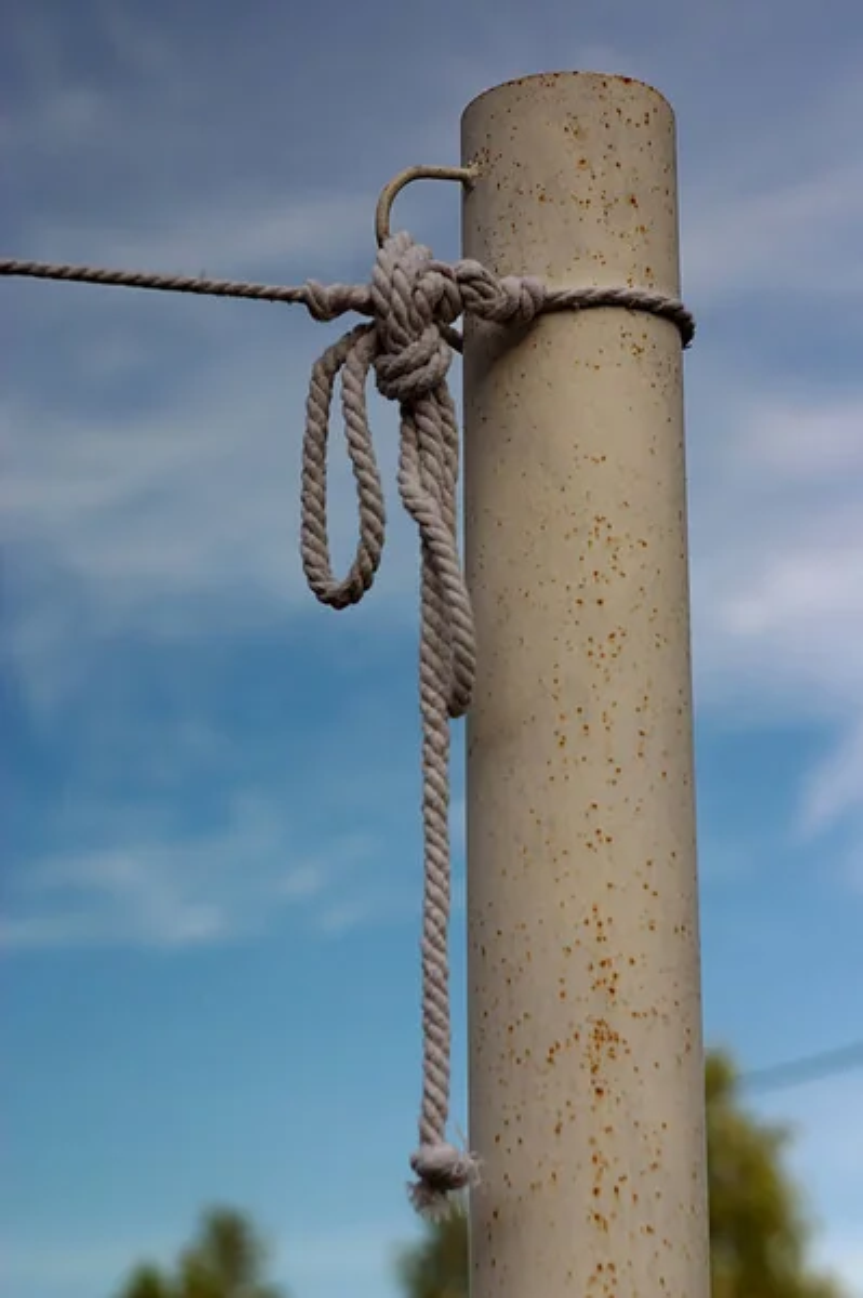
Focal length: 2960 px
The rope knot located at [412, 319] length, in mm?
59
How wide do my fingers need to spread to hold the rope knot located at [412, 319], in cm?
3
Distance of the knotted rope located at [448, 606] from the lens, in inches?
40
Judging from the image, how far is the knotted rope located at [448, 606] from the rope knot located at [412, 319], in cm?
10
